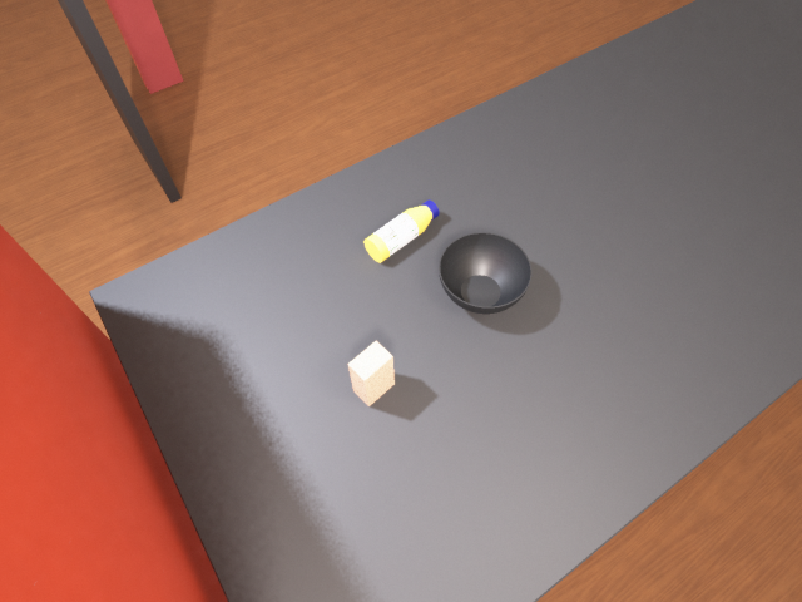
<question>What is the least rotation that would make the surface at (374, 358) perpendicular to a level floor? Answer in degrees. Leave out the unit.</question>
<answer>90</answer>
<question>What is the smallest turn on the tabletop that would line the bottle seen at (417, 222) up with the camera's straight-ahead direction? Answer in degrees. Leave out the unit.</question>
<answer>49</answer>
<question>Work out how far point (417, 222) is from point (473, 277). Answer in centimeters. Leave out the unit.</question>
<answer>12</answer>
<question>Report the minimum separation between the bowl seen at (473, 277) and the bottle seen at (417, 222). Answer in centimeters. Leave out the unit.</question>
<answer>7</answer>
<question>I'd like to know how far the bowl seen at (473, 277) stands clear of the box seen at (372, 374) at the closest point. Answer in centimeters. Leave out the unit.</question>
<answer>13</answer>
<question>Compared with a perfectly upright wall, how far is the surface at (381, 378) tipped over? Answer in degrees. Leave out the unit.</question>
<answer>0</answer>
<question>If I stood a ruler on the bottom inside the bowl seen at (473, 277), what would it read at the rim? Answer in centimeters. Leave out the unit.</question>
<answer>6</answer>
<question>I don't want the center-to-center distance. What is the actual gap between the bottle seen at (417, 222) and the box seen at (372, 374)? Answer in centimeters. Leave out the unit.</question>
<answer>17</answer>
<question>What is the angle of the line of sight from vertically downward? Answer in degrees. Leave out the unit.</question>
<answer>32</answer>
